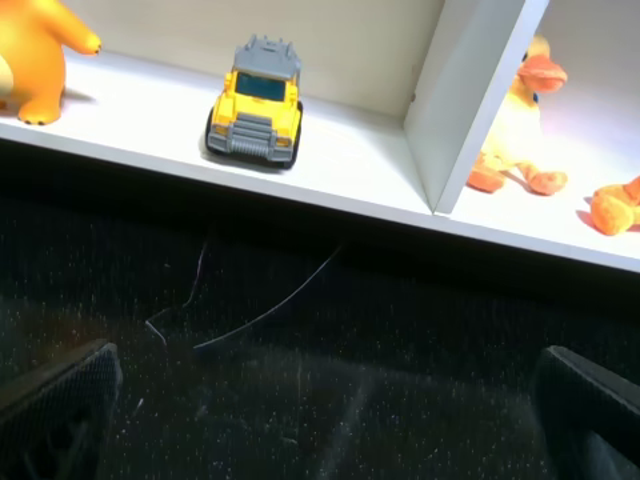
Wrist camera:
Query: If the yellow duck plush were stacked directly on top of the yellow truck, which way would the yellow duck plush have to shift sideways in the image: right or left?
Result: left
Query: If the photo is trimmed a little at a time from the top, which of the orange toy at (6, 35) or the yellow duck plush gets cut off first?
Result: the orange toy
Query: Which way could the orange toy slide in the image and risk hitting the yellow duck plush, left or right?
Result: right
Query: After mirroring the image horizontally, which of the two has the larger x coordinate, the orange toy or the yellow truck?
Result: the orange toy
